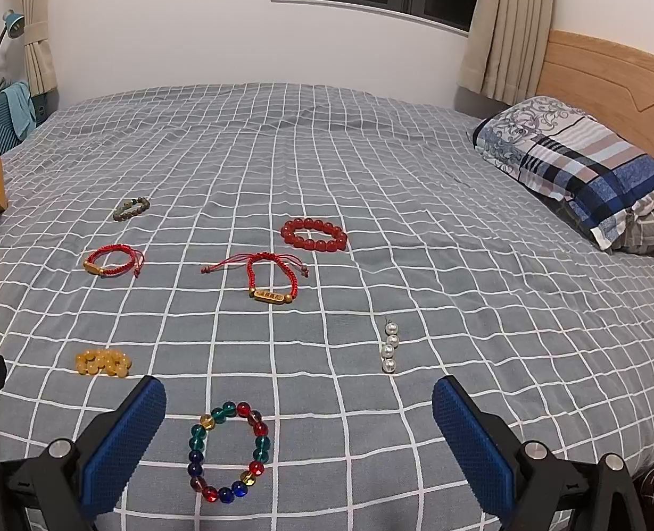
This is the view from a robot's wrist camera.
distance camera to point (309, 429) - 21.0 cm
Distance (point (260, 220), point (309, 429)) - 29.2 cm
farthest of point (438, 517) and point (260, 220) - point (260, 220)
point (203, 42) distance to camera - 98.6 cm
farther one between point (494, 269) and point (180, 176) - point (180, 176)
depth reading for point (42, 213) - 39.3 cm
